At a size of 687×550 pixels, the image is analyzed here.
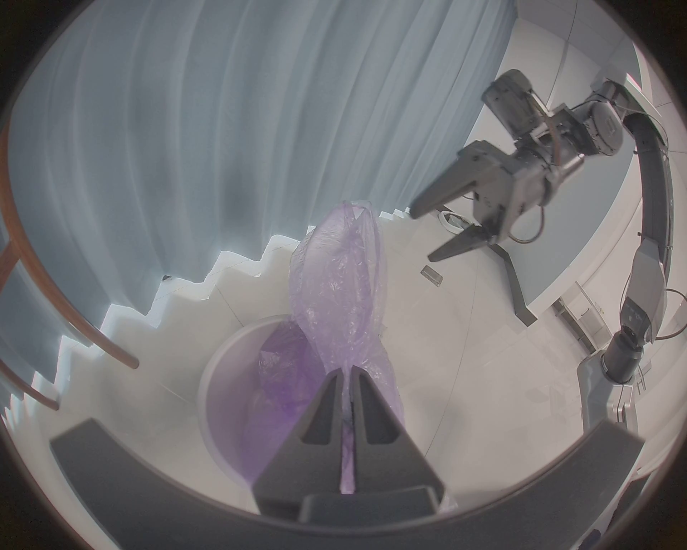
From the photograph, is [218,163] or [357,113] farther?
[357,113]

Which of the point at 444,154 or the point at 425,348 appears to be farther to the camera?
the point at 444,154

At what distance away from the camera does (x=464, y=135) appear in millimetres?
1264

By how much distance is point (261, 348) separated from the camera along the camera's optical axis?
0.247 meters

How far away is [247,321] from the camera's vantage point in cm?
46.8

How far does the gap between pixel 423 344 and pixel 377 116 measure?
2.737 feet

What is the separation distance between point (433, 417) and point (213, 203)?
0.833 m

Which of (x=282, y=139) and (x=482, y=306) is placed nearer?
(x=282, y=139)

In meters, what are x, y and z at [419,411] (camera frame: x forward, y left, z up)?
(0.413, -0.205, -0.368)

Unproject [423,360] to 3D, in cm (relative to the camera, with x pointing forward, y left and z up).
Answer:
(54.2, -25.9, -27.4)

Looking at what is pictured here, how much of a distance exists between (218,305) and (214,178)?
34.6cm

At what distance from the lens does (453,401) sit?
450mm

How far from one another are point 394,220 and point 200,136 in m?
1.258

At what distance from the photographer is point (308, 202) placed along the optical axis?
2.055 feet

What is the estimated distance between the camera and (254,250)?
56.7cm

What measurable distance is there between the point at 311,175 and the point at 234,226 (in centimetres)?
29.2

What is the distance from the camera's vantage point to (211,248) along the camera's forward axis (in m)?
0.469

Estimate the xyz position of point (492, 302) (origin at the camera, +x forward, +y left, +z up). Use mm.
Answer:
(951, -921, -166)

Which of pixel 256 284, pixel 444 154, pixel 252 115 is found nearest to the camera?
pixel 252 115

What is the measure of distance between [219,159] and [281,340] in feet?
1.473

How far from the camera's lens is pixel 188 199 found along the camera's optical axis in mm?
308

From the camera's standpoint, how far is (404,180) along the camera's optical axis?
1033 mm

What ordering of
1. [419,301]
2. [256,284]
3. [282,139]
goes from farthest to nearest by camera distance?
[419,301] → [256,284] → [282,139]
